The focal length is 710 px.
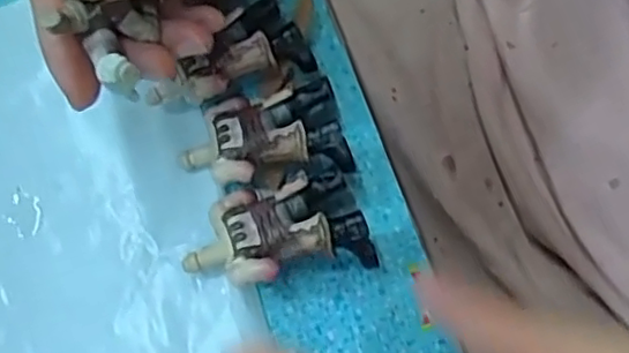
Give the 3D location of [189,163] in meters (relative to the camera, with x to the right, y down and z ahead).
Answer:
(-0.045, -0.005, 0.256)

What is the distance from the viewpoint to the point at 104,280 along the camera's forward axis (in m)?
0.243

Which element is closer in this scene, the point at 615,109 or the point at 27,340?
the point at 27,340

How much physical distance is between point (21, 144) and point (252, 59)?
9.2 cm

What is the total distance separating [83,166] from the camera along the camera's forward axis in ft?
0.843

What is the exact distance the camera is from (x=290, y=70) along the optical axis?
269 millimetres

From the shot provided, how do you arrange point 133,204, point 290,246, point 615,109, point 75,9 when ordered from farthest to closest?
point 615,109, point 133,204, point 290,246, point 75,9

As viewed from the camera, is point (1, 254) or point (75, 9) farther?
point (1, 254)

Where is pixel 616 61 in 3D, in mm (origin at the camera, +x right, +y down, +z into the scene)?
(144, -56, 348)

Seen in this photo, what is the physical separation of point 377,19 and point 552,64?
109mm

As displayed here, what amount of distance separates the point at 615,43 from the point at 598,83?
2.2cm

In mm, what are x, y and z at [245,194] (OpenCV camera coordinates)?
(-24, 6, 244)

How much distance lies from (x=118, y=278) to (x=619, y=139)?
0.771 feet

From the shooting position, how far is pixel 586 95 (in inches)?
13.93

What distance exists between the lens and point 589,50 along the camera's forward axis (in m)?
0.361

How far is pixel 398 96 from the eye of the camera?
42.5 cm

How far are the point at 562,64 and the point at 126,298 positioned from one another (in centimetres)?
25.0

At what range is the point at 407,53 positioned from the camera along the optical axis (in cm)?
42.4

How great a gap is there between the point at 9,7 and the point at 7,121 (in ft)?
0.175

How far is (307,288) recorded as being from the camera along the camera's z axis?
9.65 inches

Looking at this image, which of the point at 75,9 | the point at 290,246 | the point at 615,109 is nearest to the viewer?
the point at 75,9

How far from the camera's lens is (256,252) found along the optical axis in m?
0.228

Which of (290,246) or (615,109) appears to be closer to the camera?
(290,246)
